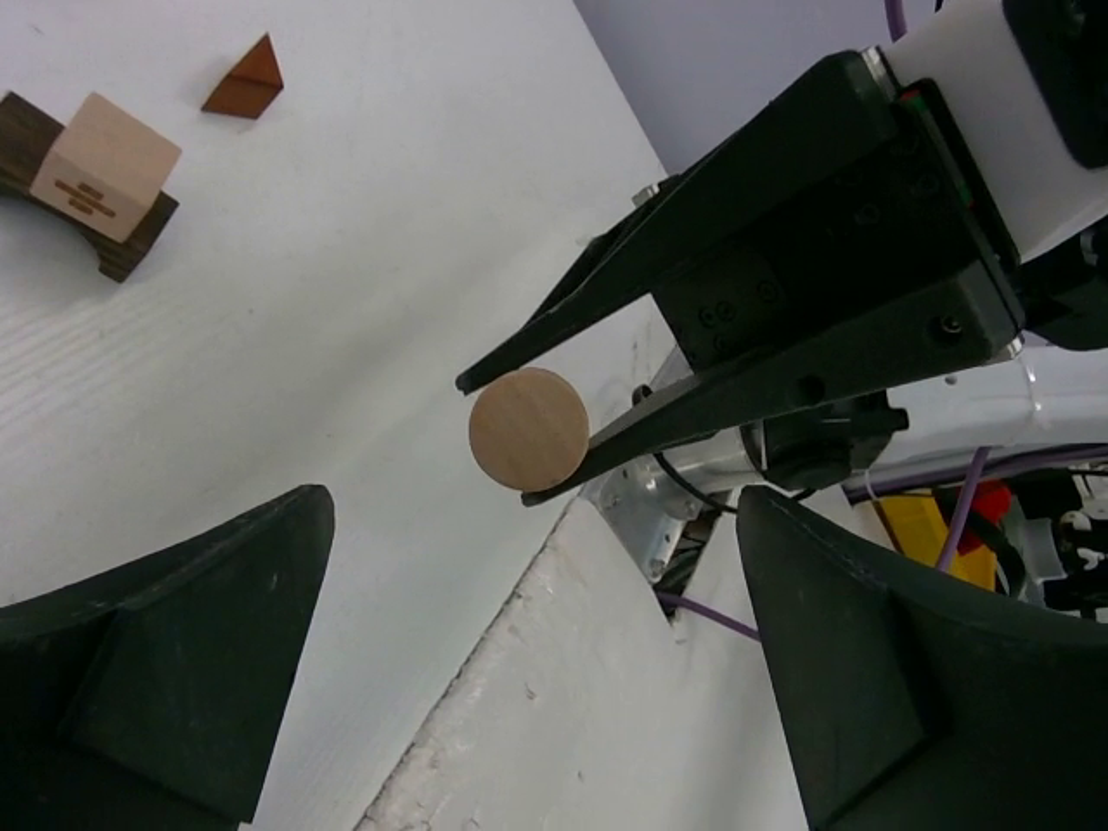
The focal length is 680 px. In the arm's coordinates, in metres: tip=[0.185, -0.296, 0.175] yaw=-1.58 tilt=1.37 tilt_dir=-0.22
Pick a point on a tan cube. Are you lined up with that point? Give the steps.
Tan cube: pixel (106, 168)
Spot straight below the gripper: (216, 620)
Offset right in the image ≈ -0.086 m
Offset up in the image ≈ 0.127 m
Image right, in the arm's axes = (cos(yaw), sin(yaw)) = (cos(-1.58), sin(-1.58)) = (-0.009, -1.000)
Image up, in the arm's axes = (-sin(yaw), cos(yaw)) = (1.000, -0.009)
Move = offset right · image right + offset up · image up = -0.086 · (-0.009, -1.000) + 0.127 · (1.000, -0.009) = (0.128, 0.085) m
Goal = tip + move = (0.185, -0.296) + (0.128, 0.085) = (0.313, -0.211) m
Distance to move = √(0.128² + 0.085²) = 0.154 m
Lined up (within 0.02 m)? 0.154 ≥ 0.02, so no
